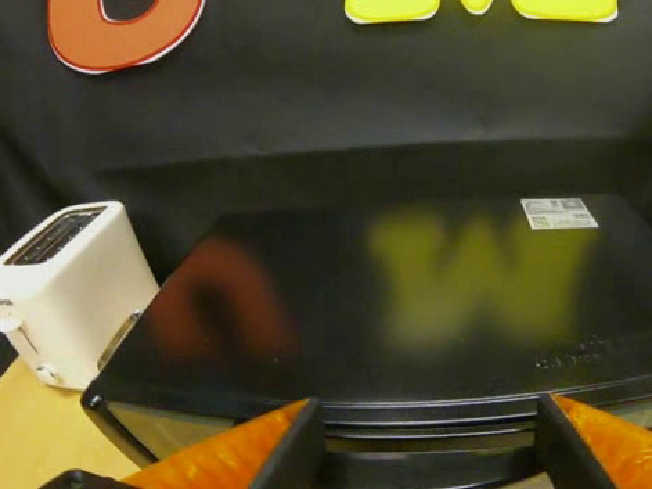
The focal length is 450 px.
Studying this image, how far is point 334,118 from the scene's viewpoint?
0.494 meters

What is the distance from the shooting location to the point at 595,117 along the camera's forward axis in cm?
43.9

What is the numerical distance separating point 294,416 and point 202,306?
0.104 m

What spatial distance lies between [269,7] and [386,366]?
465 mm

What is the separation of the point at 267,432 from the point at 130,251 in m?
0.435

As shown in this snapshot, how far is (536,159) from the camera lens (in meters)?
0.480

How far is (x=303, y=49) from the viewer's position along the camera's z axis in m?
0.463

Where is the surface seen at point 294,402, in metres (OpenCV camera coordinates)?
(-0.015, 0.067, 0.158)

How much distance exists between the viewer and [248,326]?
0.671ft

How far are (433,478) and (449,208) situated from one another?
0.652 feet

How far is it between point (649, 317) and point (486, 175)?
371mm

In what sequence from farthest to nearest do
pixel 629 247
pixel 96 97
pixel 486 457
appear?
pixel 96 97, pixel 629 247, pixel 486 457

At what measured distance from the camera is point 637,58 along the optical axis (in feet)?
1.280

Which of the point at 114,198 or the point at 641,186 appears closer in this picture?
the point at 641,186

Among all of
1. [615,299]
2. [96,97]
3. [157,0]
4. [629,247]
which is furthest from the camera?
[96,97]

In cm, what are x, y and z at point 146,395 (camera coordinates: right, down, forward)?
(-8.1, 7.2, 17.0)

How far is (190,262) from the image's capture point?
0.269m

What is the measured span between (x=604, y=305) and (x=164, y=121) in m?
0.524

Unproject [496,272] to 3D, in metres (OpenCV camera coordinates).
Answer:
(0.085, 0.017, 0.210)

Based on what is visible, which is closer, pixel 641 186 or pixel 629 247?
pixel 629 247

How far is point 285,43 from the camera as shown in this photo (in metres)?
0.462

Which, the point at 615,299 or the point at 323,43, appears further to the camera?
the point at 323,43

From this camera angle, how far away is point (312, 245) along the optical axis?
0.266 meters
